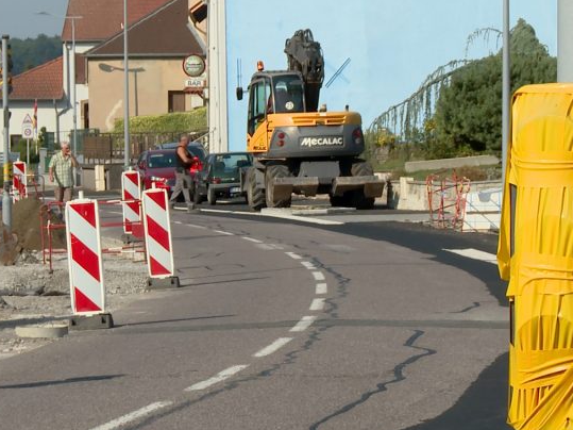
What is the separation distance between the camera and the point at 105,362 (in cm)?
1188

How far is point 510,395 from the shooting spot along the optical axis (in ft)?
11.4

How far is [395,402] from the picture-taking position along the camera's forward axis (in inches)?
380

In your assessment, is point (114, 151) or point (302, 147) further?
point (114, 151)

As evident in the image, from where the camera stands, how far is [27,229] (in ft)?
82.0

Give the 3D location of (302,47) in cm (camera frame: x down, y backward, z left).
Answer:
(-455, -3915, -43)

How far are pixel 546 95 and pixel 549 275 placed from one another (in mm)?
407

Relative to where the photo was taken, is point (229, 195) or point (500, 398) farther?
point (229, 195)

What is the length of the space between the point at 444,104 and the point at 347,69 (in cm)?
1226

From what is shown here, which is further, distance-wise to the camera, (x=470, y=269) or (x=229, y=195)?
(x=229, y=195)

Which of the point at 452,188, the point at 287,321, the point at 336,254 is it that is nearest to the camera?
the point at 287,321

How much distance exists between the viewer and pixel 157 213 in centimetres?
1844

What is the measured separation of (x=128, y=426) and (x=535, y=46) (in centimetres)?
4435

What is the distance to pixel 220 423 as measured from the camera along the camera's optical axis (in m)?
8.90

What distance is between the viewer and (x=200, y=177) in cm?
4666

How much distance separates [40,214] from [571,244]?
73.4ft

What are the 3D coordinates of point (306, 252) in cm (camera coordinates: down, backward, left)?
(66, -2502, -35)

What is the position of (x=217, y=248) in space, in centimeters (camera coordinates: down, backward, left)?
(62, -2671, 129)

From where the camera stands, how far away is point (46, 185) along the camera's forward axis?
65.0 metres

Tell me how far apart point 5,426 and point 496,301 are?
8709mm

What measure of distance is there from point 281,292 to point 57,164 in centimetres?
1822

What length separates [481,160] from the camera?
153 ft

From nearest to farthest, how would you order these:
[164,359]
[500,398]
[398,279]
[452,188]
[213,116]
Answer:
[500,398] < [164,359] < [398,279] < [452,188] < [213,116]
